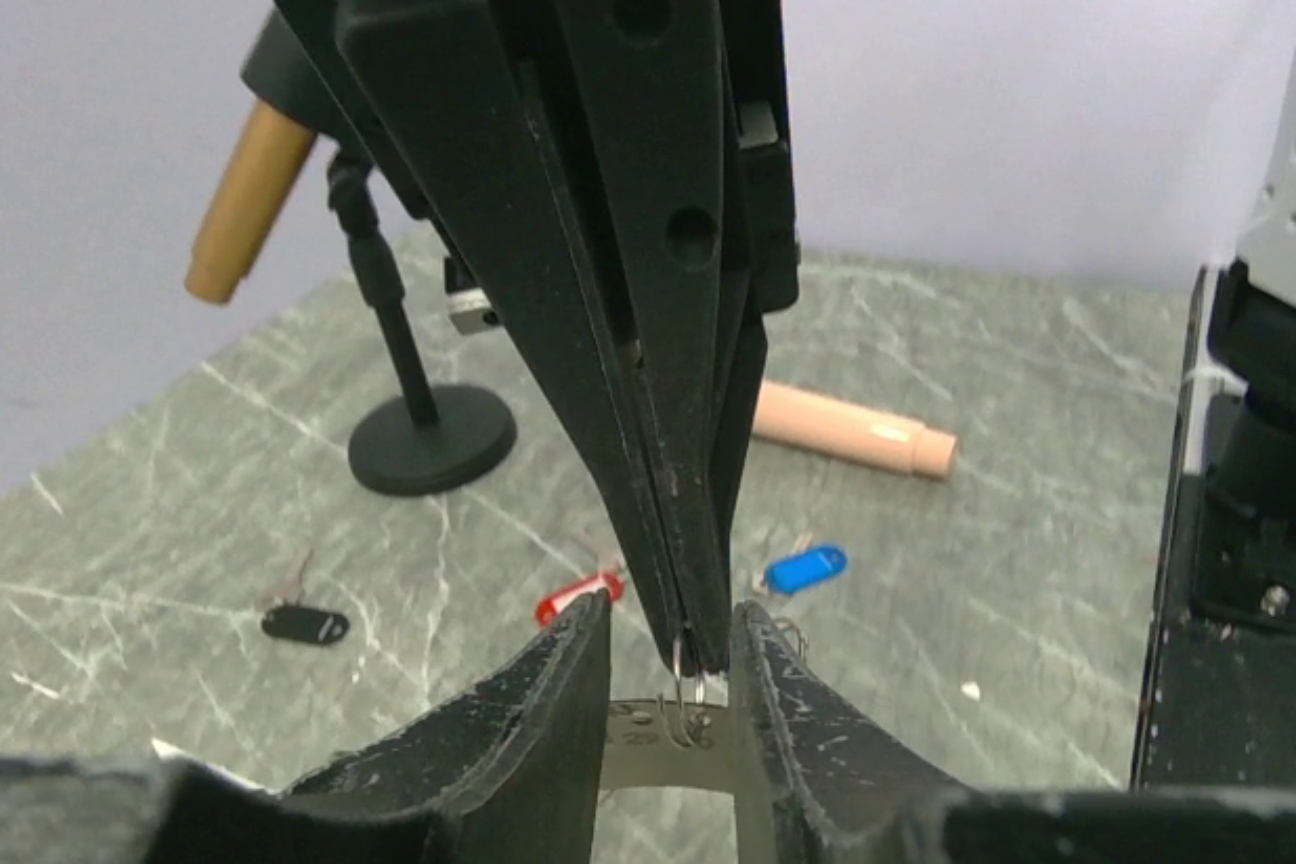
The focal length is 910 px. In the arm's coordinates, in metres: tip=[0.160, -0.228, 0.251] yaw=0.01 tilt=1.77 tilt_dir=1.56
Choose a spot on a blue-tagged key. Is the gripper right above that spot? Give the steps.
Blue-tagged key: pixel (797, 571)
Going straight down, the gripper lands at: (691, 747)
Error right in the image ≈ 0.033 m
Error up in the image ≈ 0.252 m
Image right, in the arm's axes = (cos(yaw), sin(yaw)) = (cos(0.01), sin(0.01)) = (1.000, 0.010)
Image up, in the arm's axes = (-sin(yaw), cos(yaw)) = (-0.010, 1.000)
Move = error right * image right + error up * image up = 0.033 * (1.000, 0.010) + 0.252 * (-0.010, 1.000) = (0.030, 0.252) m
Goal = tip + move = (0.160, -0.228) + (0.030, 0.252) = (0.190, 0.024) m
Distance to move = sqrt(0.030^2 + 0.252^2) = 0.254 m
Lined up (within 0.02 m)? 0.254 >= 0.02, so no
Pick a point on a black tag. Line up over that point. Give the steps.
Black tag: pixel (298, 623)
Going straight down, the gripper lands at: (691, 747)
Error right in the image ≈ -0.239 m
Error up in the image ≈ 0.231 m
Image right, in the arm's axes = (cos(yaw), sin(yaw)) = (cos(0.01), sin(0.01)) = (1.000, 0.010)
Image up, in the arm's axes = (-sin(yaw), cos(yaw)) = (-0.010, 1.000)
Move = error right * image right + error up * image up = -0.239 * (1.000, 0.010) + 0.231 * (-0.010, 1.000) = (-0.241, 0.229) m
Goal = tip + move = (0.160, -0.228) + (-0.241, 0.229) = (-0.081, 0.001) m
Distance to move = sqrt((-0.241)^2 + 0.229^2) = 0.332 m
Lined up before the move (within 0.02 m)? 0.332 >= 0.02, so no
